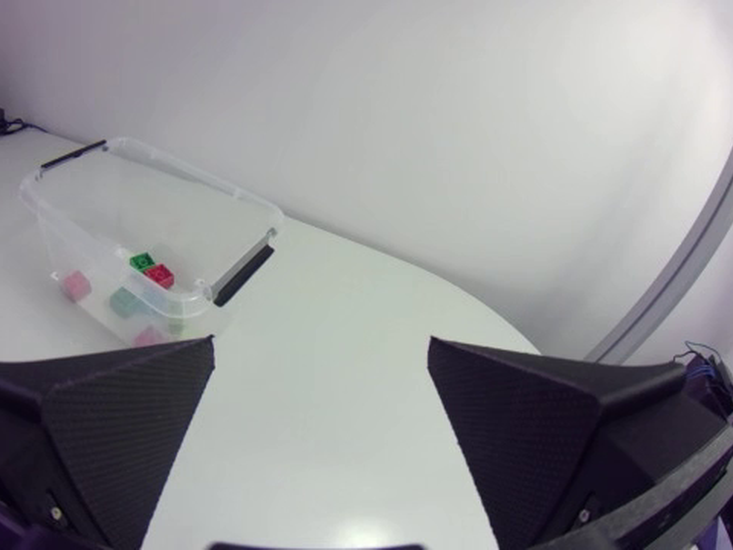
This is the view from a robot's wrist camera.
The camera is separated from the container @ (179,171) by 379mm.
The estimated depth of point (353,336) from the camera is 529mm.
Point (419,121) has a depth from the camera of 586mm.
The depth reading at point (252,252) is 322mm.
